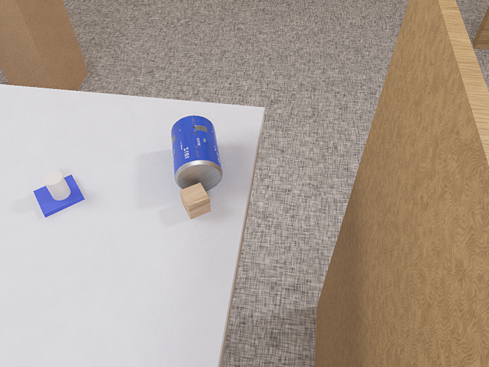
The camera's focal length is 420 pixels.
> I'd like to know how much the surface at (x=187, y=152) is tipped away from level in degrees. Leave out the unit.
20
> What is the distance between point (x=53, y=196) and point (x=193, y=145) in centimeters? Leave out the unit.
23.3
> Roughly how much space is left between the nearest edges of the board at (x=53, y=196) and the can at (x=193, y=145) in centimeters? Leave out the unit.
15.0
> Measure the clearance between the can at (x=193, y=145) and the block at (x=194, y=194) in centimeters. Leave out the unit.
0.4
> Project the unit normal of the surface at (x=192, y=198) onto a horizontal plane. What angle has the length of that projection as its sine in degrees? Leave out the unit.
0
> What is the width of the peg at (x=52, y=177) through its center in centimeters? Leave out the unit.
2.8
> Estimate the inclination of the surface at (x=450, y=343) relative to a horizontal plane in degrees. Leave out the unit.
90
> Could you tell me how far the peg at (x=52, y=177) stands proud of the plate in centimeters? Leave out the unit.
3.8
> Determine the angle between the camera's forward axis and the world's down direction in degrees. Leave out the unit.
40
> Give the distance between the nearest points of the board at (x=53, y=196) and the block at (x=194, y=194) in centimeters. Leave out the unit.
15.7
